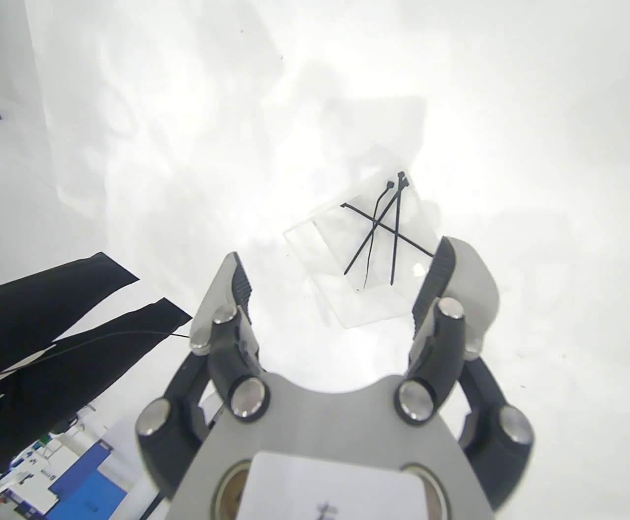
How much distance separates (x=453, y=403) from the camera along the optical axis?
0.22 m

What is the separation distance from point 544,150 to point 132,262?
0.43 m

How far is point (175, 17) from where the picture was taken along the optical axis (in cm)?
15.7

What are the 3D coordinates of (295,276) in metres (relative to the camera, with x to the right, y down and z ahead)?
(-0.038, 0.034, 0.221)

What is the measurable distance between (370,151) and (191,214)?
0.19 meters

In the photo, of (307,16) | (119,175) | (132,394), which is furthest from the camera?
(132,394)

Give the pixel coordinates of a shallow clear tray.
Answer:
(365,305)

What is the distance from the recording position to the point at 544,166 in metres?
0.13

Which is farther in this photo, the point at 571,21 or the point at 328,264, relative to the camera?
the point at 328,264

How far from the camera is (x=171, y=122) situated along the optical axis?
19.2cm

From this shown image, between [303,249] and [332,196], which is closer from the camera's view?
[332,196]

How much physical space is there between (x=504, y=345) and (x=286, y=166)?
233 mm

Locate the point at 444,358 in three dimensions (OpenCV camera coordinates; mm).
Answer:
(32, 33, 64)

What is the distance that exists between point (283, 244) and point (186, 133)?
0.417ft

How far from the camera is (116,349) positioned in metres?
0.61

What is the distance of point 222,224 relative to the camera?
22.1cm

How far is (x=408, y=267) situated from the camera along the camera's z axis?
0.18 m

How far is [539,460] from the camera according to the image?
0.721 ft
